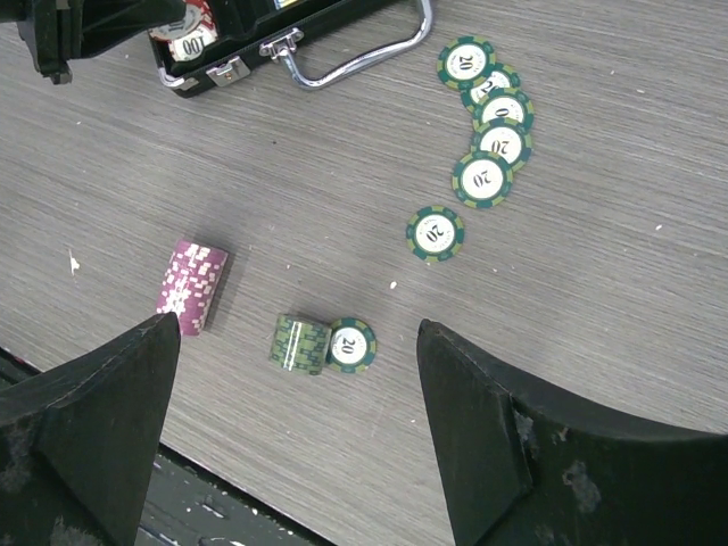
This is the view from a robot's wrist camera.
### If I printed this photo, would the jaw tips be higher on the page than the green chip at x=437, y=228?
No.

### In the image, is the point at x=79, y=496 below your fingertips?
Yes.

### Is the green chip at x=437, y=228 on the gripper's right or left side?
Should be right.

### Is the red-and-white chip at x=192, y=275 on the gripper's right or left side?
Should be left.

